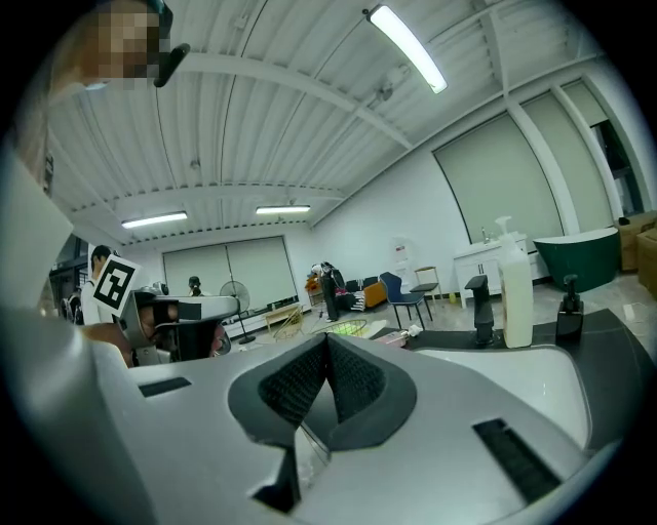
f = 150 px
What is the depth value of the fallen bottle near (411, 333)? Answer in a sentence.
That's 0.48 m.

What's the depth of the spot at (203, 192) in this frame? Answer in a sentence.
It's about 2.01 m away.

how far away is the spot at (264, 321) from the camera in this shot
Tell me briefly.
Looks like 3.89 m.

How far back from the lens is the spot at (193, 180)? Answer in a sentence.
It's 1.81 m away.

Estimate the distance that separates the spot at (193, 180) and the spot at (408, 154). Tell me briefly.
Looks like 3.77 m.

Depth reading at the spot at (393, 259)? Answer in a sentence.
Its depth is about 3.13 m.

